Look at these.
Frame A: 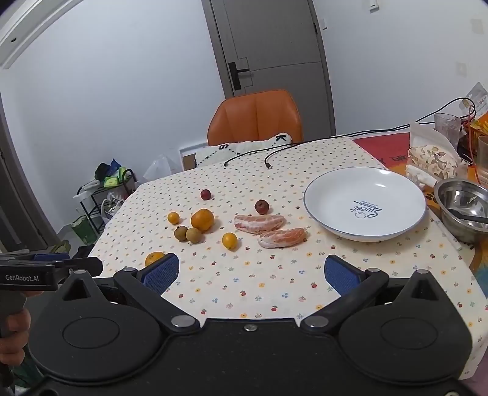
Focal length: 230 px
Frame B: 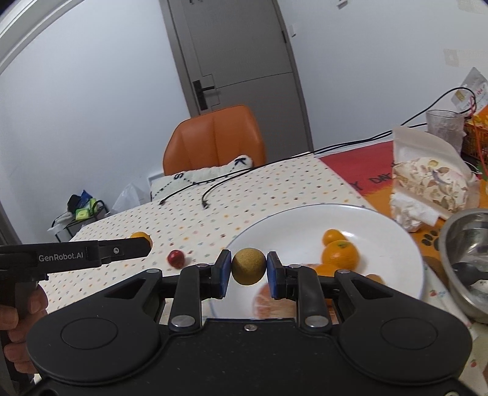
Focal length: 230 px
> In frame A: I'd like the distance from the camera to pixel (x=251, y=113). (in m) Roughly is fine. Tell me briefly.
The distance between the lens and pixel (x=251, y=113) is 1.07 m.
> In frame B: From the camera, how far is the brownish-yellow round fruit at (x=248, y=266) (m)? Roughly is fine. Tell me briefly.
The estimated depth of the brownish-yellow round fruit at (x=248, y=266) from the camera is 0.12 m.
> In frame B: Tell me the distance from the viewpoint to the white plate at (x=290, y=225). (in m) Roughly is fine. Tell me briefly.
The white plate at (x=290, y=225) lies at roughly 0.28 m from the camera.
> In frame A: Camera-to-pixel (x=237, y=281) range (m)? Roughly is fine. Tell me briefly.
The range from the camera to pixel (x=237, y=281) is 0.30 m.
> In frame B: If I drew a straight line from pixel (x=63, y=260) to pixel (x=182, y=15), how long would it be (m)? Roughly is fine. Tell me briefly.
The direct distance between pixel (x=63, y=260) and pixel (x=182, y=15) works out to 1.89 m.
